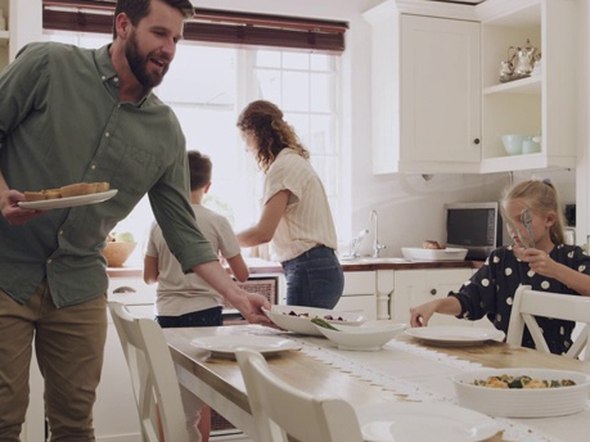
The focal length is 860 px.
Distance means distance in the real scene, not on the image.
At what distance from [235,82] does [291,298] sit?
5.80 feet

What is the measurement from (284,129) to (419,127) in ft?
4.60

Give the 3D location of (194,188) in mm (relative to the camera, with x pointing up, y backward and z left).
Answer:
(119, -3129, 362)

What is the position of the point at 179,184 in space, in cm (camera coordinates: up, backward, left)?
(10, -236, 31)

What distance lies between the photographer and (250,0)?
449 centimetres

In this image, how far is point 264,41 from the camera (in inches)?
180

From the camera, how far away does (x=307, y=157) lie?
3.29 m

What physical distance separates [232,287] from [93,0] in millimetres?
2489

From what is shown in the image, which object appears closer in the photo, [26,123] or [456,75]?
[26,123]

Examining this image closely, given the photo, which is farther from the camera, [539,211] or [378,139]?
[378,139]

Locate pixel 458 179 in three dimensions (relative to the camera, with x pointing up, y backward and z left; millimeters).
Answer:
(242, -4958, -947)

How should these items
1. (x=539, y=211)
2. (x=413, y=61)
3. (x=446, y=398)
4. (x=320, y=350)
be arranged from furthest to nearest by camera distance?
(x=413, y=61) > (x=539, y=211) > (x=320, y=350) > (x=446, y=398)

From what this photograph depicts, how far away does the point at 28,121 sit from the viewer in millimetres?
2056

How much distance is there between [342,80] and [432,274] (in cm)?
128

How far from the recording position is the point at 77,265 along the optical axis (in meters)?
2.13

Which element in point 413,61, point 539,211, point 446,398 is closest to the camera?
point 446,398

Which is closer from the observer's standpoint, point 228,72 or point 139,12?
point 139,12

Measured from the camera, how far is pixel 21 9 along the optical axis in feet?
12.3

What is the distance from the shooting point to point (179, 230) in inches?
92.6

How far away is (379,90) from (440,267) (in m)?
1.06

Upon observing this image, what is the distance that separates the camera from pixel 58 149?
206cm

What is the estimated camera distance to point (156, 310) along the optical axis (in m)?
3.04

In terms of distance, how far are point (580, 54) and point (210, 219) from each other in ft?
7.07
